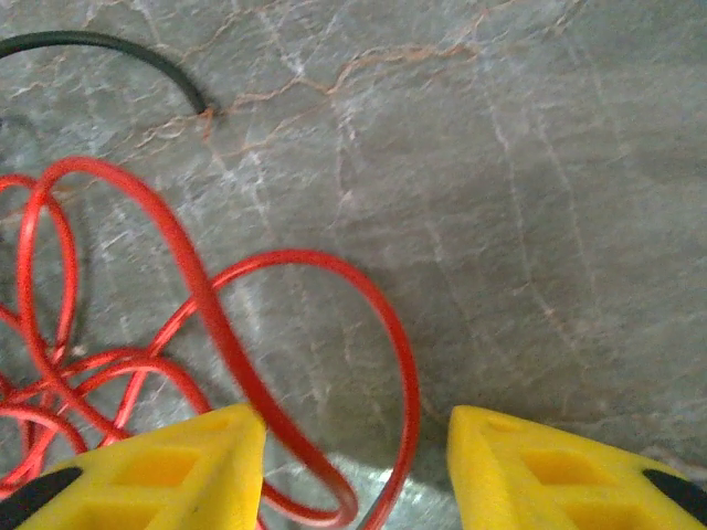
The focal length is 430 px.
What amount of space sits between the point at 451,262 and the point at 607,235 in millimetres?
29

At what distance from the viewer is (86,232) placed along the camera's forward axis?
0.120 meters

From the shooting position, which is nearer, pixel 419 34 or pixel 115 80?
pixel 419 34

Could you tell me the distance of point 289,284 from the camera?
0.334 feet

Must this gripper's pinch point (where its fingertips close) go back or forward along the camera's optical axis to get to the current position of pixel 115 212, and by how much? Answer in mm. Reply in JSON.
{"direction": "forward", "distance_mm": 23}

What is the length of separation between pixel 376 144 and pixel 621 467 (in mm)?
72

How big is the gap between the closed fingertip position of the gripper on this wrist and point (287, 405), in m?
0.021

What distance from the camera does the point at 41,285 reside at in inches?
5.00

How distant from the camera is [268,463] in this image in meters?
0.108

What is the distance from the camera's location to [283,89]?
0.322ft

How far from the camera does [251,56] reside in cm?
10.0

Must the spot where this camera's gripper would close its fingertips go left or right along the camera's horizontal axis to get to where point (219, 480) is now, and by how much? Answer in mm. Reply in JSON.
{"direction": "left", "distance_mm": 21}

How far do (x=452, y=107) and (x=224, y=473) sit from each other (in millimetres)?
78

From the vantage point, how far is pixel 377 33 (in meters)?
0.091

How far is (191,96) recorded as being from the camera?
0.341 ft

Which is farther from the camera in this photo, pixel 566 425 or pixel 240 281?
pixel 240 281

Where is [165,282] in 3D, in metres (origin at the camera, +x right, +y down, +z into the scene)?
(-0.051, 0.005, 0.113)

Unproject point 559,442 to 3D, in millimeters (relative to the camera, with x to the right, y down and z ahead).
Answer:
(34, 30, 72)

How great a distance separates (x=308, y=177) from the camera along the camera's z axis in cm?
9.8

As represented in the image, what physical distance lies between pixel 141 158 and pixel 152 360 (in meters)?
0.053

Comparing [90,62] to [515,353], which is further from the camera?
[90,62]

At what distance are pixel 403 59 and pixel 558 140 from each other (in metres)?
0.035

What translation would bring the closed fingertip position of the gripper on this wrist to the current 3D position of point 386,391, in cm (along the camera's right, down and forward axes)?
(0.6, -0.6, 0.3)

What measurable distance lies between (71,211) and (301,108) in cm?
7.5

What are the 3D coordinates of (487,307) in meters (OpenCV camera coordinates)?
(0.027, 0.009, 0.088)
